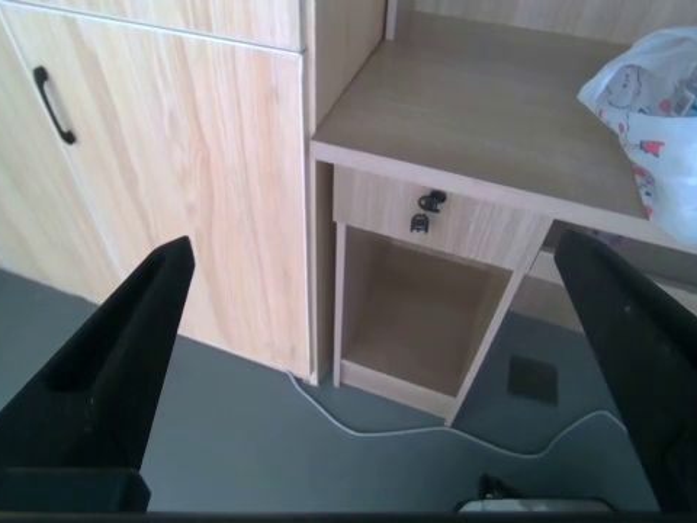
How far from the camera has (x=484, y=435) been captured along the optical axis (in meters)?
0.965

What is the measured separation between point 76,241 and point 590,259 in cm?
95.3

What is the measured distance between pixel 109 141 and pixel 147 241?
0.636 ft

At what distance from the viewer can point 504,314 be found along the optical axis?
0.705 metres

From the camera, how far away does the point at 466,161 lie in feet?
1.830

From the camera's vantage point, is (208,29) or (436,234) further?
(436,234)

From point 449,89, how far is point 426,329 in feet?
1.654

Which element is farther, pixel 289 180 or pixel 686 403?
pixel 289 180

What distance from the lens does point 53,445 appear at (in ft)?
0.234

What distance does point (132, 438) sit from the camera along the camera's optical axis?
9.2 cm

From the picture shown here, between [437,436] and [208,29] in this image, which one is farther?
[437,436]

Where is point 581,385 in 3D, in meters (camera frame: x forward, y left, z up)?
(1.041, -0.495, -0.266)

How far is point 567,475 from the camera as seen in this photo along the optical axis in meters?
0.925

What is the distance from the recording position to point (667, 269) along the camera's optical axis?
0.583m

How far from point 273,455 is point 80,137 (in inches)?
25.88

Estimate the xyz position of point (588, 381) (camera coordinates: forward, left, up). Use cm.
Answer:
(104.7, -51.3, -25.8)

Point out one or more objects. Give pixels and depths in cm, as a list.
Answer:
- grey floor (227, 435): 94.5 cm

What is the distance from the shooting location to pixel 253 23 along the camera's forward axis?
1.599 feet
